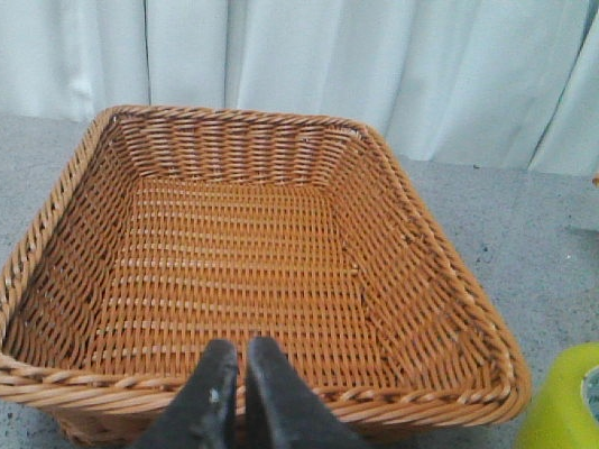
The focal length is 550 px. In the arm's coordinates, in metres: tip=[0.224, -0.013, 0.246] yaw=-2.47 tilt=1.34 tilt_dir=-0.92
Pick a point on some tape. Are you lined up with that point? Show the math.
Tape: at (558, 438)
Spot straight below the gripper: below the image
Error right in the image ≈ 0.157 m
Error up in the image ≈ 0.081 m
Image right, in the arm's axes = (cos(yaw), sin(yaw)) = (cos(-2.47), sin(-2.47)) = (-0.783, -0.622)
Image up, in the arm's axes = (-sin(yaw), cos(yaw)) = (0.622, -0.783)
Move = error right · image right + error up · image up = 0.157 · (-0.783, -0.622) + 0.081 · (0.622, -0.783) = (-0.073, -0.161) m
New position = tip + move = (0.224, -0.013) + (-0.073, -0.161) = (0.151, -0.174) m
Distance to move = √((-0.073)² + (-0.161)²) = 0.177 m
Lined up (within 0.02 m)? 0.177 ≥ 0.02, so no
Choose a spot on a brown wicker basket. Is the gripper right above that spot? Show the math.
Brown wicker basket: at (191, 227)
Spot straight below the gripper: below the image
Error right in the image ≈ -0.020 m
Error up in the image ≈ 0.280 m
Image right, in the arm's axes = (cos(yaw), sin(yaw)) = (cos(-2.47), sin(-2.47)) = (-0.783, -0.622)
Image up, in the arm's axes = (-sin(yaw), cos(yaw)) = (0.622, -0.783)
Move = error right · image right + error up · image up = -0.020 · (-0.783, -0.622) + 0.280 · (0.622, -0.783) = (0.190, -0.207) m
New position = tip + move = (0.224, -0.013) + (0.190, -0.207) = (0.414, -0.220) m
Distance to move = √(0.190² + (-0.207)²) = 0.281 m
Lined up (within 0.02 m)? 0.281 ≥ 0.02, so no
